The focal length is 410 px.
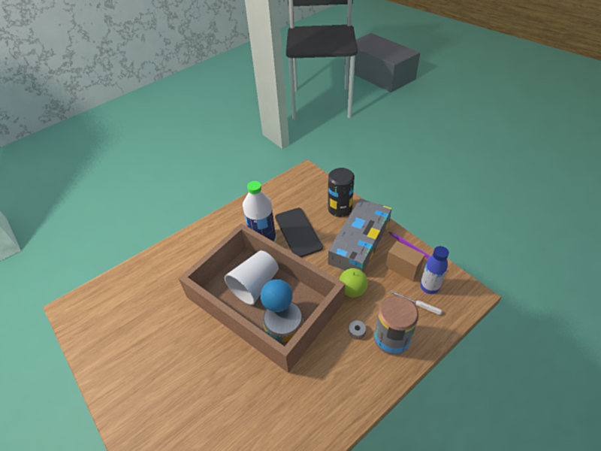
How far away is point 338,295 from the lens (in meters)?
0.853

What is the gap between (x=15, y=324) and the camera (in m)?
1.800

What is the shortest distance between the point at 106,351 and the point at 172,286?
0.193 meters

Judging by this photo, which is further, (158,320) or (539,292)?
(539,292)

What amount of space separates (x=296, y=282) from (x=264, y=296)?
14.2 centimetres

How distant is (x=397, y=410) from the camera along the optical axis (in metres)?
1.485

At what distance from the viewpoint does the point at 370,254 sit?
968 millimetres

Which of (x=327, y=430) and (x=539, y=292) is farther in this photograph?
(x=539, y=292)

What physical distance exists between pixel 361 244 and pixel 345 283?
11.4 cm

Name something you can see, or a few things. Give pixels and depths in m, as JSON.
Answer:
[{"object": "bottle", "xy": [435, 270], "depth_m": 0.853}, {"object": "cup", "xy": [252, 276], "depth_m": 0.868}, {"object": "can", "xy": [283, 322], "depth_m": 0.840}, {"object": "box", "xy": [359, 236], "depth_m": 0.969}]

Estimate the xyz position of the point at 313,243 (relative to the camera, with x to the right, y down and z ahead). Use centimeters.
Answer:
(3.3, 4.4, 102.1)

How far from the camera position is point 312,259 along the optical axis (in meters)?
0.996

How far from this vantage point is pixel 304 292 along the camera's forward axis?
92.8 cm

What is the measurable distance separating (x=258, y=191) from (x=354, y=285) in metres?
0.296

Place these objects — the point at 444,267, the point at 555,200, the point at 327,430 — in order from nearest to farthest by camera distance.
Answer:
the point at 327,430 < the point at 444,267 < the point at 555,200

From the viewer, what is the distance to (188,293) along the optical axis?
2.980 feet

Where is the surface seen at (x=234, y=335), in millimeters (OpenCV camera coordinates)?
(-140, 235, 867)

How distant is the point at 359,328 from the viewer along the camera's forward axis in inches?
33.71
